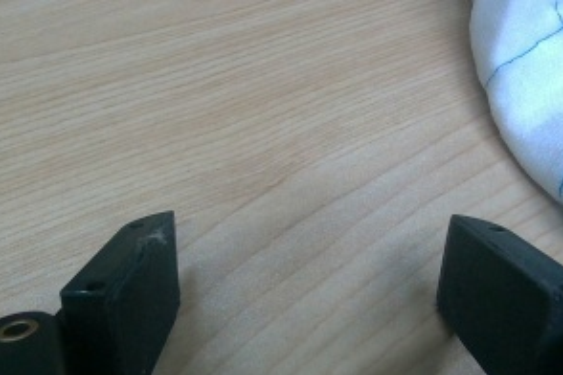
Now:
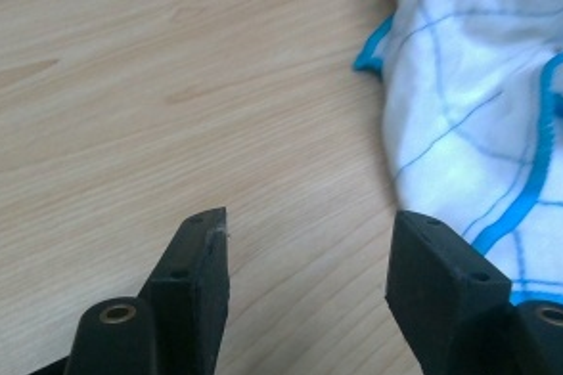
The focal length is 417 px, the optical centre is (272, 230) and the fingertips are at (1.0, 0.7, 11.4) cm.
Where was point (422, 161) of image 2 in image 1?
[525, 61]
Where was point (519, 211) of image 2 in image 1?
out of view
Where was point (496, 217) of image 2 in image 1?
out of view
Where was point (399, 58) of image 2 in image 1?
out of view
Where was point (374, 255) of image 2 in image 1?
[458, 174]
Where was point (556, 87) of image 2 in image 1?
out of view
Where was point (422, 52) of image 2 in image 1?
out of view
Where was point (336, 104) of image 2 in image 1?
[408, 5]
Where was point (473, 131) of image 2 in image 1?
out of view
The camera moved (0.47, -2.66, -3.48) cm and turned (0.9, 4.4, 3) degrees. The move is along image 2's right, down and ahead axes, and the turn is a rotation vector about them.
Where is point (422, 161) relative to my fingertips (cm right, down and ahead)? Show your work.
Same point in image 1: (525, 61)
Lens distortion: small
Without the rotation = (525, 61) rotated by (-0.9, -4.4, -3) degrees = (473, 64)
Disparity in y = 64 - 161 = -97 px
Pixels from centre = 64 - 230 = -166 px
Depth = (focal length * move down - pixels from centre * move ahead) / disparity = (417 * (-2.66) - (-166) * (-3.48)) / (-97) = (-1109.22 - 577.68) / (-97) = -1686.9 / (-97) = 17.4 cm
Right of the camera = (x - centre x) * depth / focal length = (422 - 272) * 17.4 / 417 = 6.3 cm
Down from the camera = (y - centre y) * depth / focal length = (161 - 230) * 17.4 / 417 = -2.9 cm
From the fingertips = (right, down, depth) - fingertips = (6.3, -2.9, 17.4) - (1.0, 0.7, 11.4) = (5.3, -3.6, 6.0) cm
Between the fingers? no
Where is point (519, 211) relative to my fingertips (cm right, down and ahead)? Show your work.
Same point in image 1: out of view, so can't triangulate
Depth ≈ 15.9 cm
Right of the camera = (x - centre x) * depth / focal length = (519 - 272) * 15.9 / 417 = 9.4 cm
Down from the camera = (y - centre y) * depth / focal length = (211 - 230) * 15.9 / 417 = -0.7 cm
From the fingertips = (right, down, depth) - fingertips = (9.4, -0.7, 15.9) - (1.0, 0.7, 11.4) = (8.4, -1.4, 4.5) cm
Between the fingers? no
